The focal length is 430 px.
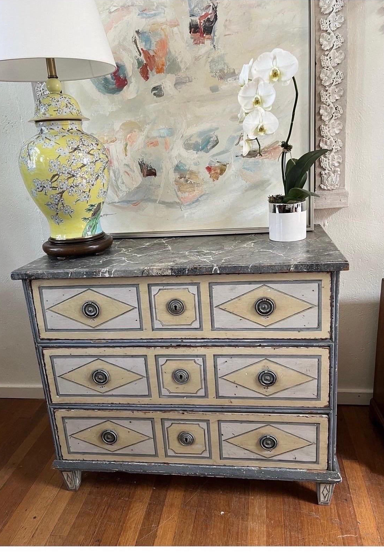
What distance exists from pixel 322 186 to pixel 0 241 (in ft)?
4.90

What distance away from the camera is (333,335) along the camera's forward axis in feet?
4.40

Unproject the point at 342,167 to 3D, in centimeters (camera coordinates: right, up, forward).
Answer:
(59, 43, 171)

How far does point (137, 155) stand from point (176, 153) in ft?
0.54

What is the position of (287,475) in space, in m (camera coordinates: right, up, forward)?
(0.33, -0.69, 1.50)

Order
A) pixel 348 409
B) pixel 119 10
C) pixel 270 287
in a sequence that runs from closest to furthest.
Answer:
pixel 270 287, pixel 119 10, pixel 348 409

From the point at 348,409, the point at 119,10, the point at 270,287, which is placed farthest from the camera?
the point at 348,409

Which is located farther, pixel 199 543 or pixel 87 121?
pixel 87 121

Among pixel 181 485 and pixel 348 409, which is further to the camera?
pixel 348 409

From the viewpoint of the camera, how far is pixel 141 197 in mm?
1805

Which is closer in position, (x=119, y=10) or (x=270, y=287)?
(x=270, y=287)

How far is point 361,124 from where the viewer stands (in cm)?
169

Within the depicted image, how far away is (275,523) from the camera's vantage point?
1.47 m

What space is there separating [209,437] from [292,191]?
90cm

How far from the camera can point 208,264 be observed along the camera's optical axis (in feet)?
4.40

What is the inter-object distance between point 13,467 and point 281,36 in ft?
6.63

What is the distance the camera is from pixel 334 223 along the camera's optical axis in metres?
1.82

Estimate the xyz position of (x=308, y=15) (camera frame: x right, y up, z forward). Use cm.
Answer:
(42, 94, 156)

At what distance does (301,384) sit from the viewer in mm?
1407

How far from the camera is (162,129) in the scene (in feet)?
5.68

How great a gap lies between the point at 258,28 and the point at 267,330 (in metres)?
1.10

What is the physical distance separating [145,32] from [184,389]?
1.33m

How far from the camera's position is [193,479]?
1695 mm
